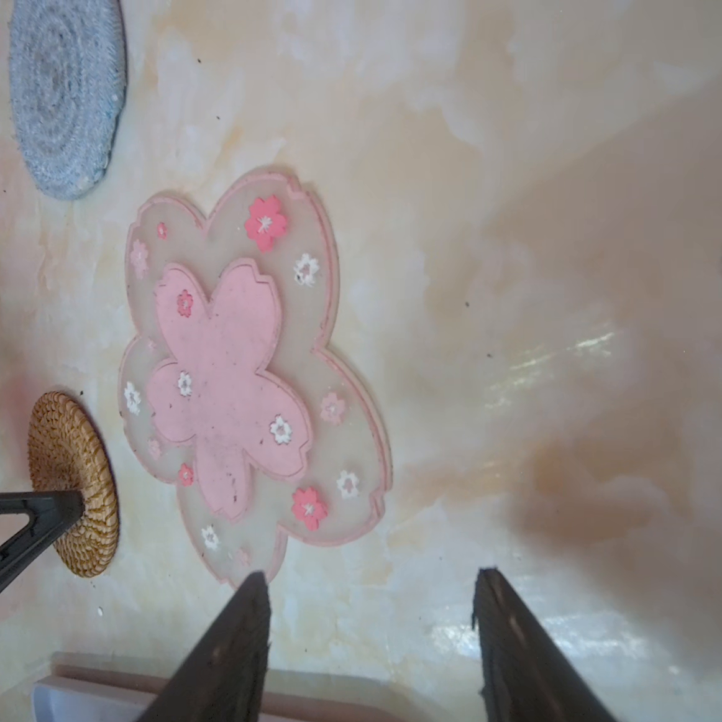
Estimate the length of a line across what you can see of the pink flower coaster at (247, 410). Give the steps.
Real span: about 12.6 cm
Opposite edges: (196, 208), (285, 548)
Span in the image = sqrt((285 - 196)^2 + (548 - 208)^2) = 351 px
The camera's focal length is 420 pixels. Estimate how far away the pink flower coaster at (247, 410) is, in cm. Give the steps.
Depth = focal length * real span / span in the image = 420 * 12.6 / 351 = 15.1 cm
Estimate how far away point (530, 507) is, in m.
0.10
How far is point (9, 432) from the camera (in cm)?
31.8
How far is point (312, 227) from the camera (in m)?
0.13
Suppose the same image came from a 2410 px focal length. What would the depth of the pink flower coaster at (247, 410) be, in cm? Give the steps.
Depth = focal length * real span / span in the image = 2410 * 12.6 / 351 = 86.5 cm
